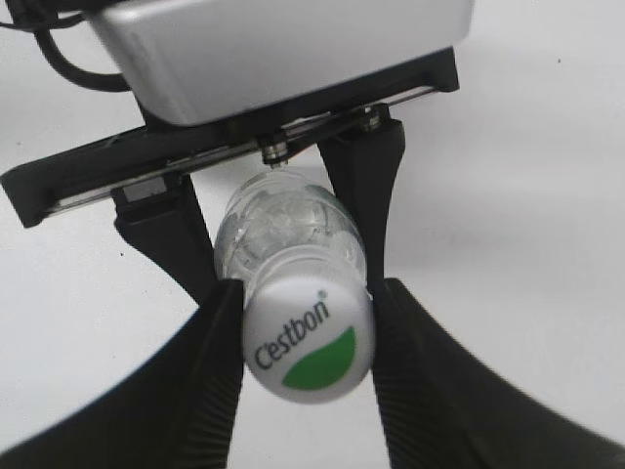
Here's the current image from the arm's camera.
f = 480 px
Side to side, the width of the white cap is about 2.9 cm.
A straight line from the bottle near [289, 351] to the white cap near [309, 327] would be 0.7 cm long.
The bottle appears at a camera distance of 10.6 cm.
